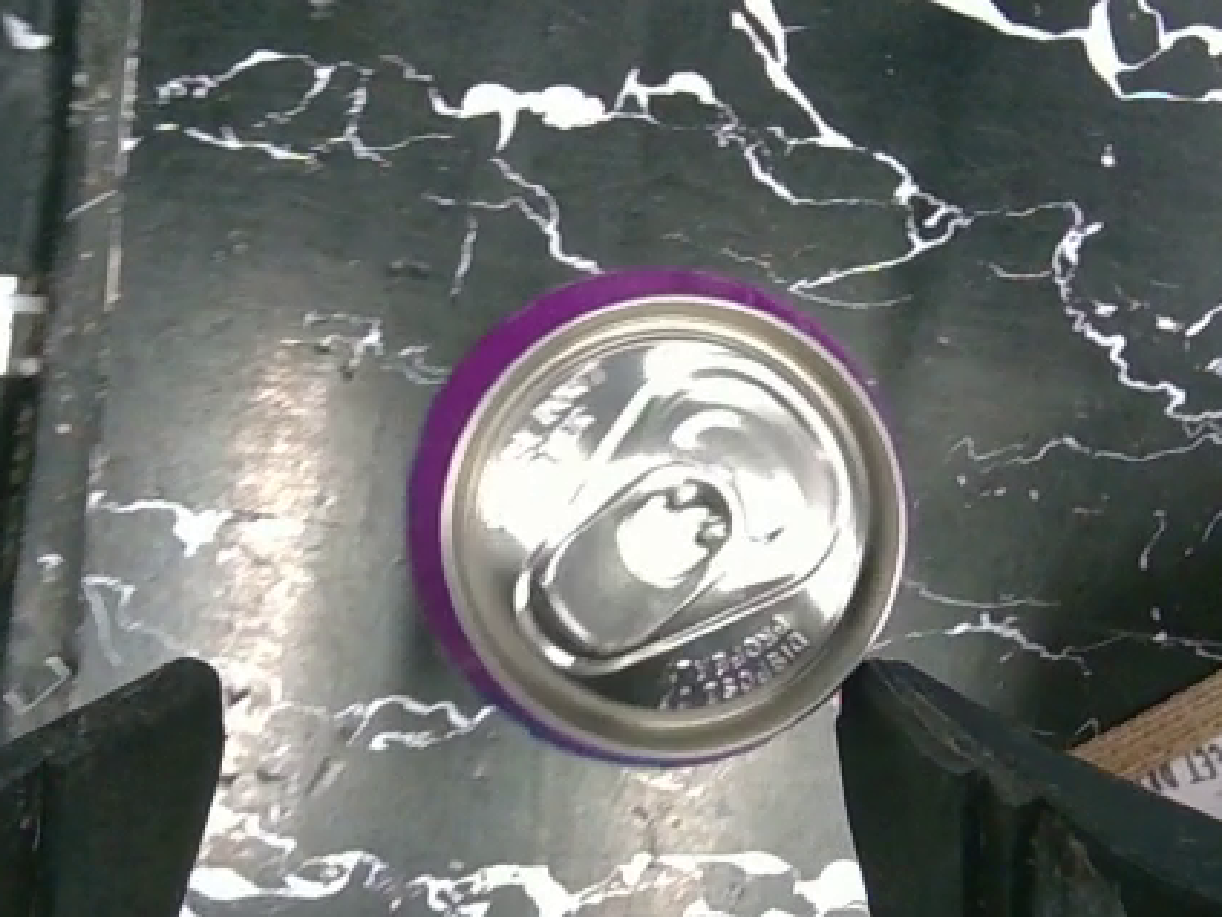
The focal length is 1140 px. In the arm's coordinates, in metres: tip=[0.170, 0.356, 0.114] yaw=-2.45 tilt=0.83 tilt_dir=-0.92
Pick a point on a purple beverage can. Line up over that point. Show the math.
Purple beverage can: at (658, 497)
Going straight down, the gripper lands at: (531, 680)
Gap right in the picture: about 0.015 m
Gap up in the picture: about 0.024 m
Picture right, in the arm's axes = (cos(yaw), sin(yaw)) = (cos(-2.45), sin(-2.45)) = (-0.770, -0.638)
Picture up, in the arm's axes = (-sin(yaw), cos(yaw)) = (0.638, -0.770)
Move = gap right * picture right + gap up * picture up = 0.015 * (-0.770, -0.638) + 0.024 * (0.638, -0.770) = (0.004, -0.028) m
Target = tip + move = (0.170, 0.356) + (0.004, -0.028) = (0.174, 0.328) m
Length of the move = sqrt(0.004^2 + (-0.028)^2) = 0.028 m
Lined up already (within 0.02 m)? 0.028 >= 0.02, so no
